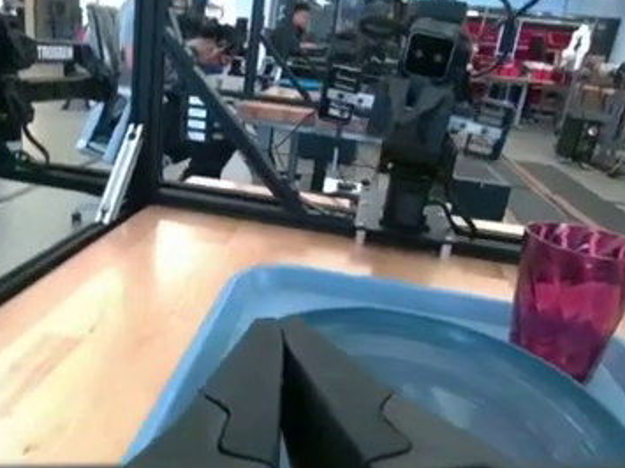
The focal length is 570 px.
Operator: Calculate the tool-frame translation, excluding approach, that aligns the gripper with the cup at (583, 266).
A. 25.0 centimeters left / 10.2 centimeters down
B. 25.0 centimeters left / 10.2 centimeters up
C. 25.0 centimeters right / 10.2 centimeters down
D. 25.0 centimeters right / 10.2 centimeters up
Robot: C.
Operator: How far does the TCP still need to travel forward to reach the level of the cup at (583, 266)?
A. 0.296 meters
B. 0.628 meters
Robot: A.
